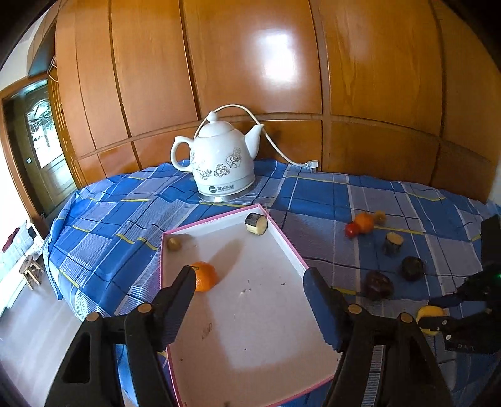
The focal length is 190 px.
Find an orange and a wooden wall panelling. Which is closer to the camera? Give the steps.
Orange: pixel (206, 275), depth ≈ 24.1 cm
Wooden wall panelling: pixel (250, 62), depth ≈ 39.6 cm
Compare the depths: 24.1 < 39.6
Closer: orange
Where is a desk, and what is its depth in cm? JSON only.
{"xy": [316, 194], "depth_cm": 41.5}
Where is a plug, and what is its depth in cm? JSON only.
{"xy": [311, 164], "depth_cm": 50.3}
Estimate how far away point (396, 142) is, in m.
0.39
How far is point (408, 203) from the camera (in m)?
0.35
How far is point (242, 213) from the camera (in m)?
0.35
